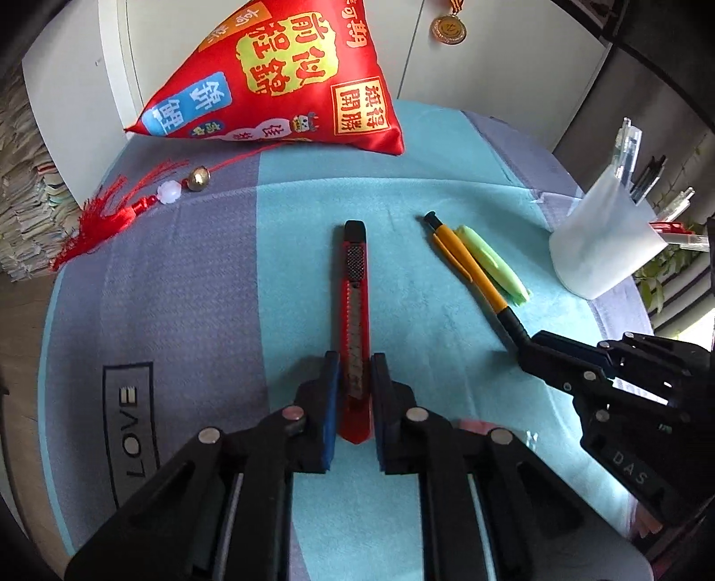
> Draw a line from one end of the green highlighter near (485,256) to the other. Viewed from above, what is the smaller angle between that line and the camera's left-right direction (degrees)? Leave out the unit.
48
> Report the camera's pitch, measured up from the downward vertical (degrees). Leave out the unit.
29
